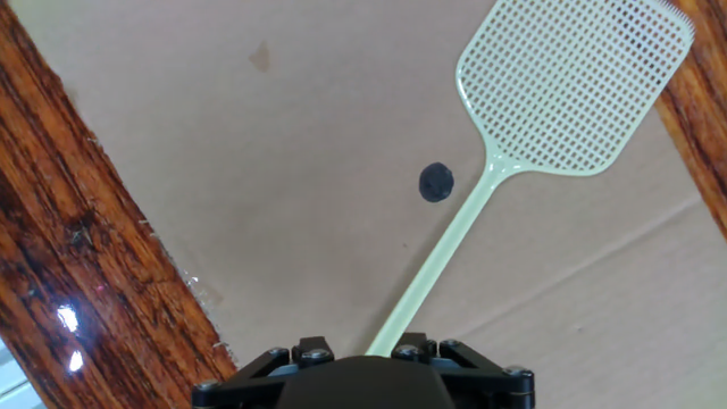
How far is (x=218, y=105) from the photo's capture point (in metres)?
0.290

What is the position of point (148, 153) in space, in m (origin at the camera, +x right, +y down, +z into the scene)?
(-0.125, -0.033, 0.292)

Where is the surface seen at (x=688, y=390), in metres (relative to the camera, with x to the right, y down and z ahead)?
(0.195, 0.108, 0.311)

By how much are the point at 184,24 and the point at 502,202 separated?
206mm

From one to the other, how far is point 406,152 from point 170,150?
0.134m

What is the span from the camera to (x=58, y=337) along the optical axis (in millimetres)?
303

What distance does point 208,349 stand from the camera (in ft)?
1.002

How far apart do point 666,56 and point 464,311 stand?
187 mm

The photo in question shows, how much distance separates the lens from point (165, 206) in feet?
0.965

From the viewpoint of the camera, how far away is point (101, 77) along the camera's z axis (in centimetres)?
28.8

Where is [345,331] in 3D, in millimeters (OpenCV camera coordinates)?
(-13, 71, 303)

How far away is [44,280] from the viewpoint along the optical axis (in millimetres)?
300

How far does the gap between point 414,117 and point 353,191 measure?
5.5cm

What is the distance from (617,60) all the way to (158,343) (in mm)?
314

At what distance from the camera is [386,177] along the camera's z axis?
29.6 cm

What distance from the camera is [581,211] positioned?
301mm

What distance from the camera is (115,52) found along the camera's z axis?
287 millimetres

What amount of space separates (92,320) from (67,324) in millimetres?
15
